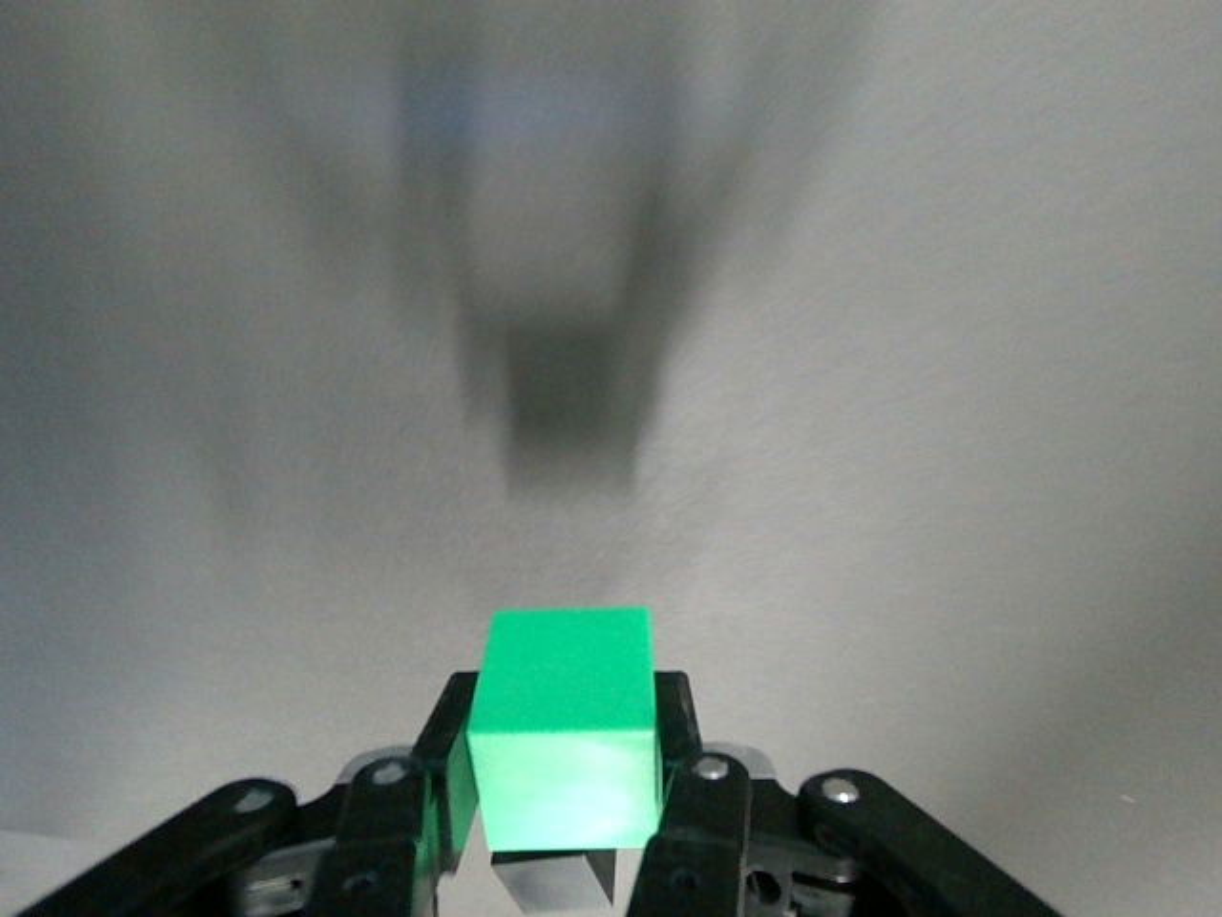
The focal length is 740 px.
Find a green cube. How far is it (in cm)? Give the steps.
Location: (562, 730)
Opposite edges: (558, 609), (568, 848)
Size in pixels = √((568 − 558)² + (848 − 609)²) = 239 px
True size ≈ 4.7 cm
Distance = focal length × true size ÷ size in pixels = 740 × 4.7 ÷ 239 = 14.6 cm
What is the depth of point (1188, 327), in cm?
17.4
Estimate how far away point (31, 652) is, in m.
0.256
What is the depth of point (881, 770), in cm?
27.5
